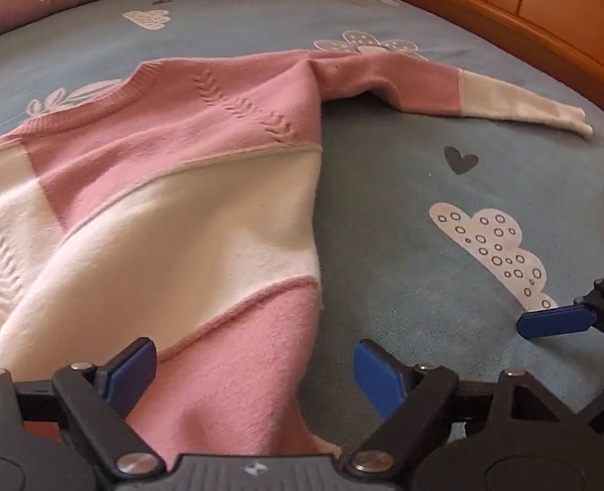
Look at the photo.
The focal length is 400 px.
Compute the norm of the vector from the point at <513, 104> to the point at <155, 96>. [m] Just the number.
0.407
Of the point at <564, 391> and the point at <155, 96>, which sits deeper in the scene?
point at <155, 96>
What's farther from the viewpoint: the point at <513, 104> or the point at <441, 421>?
point at <513, 104>
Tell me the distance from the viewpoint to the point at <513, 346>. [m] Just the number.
0.241
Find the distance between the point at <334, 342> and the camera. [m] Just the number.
0.228
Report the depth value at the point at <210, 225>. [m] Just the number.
0.233
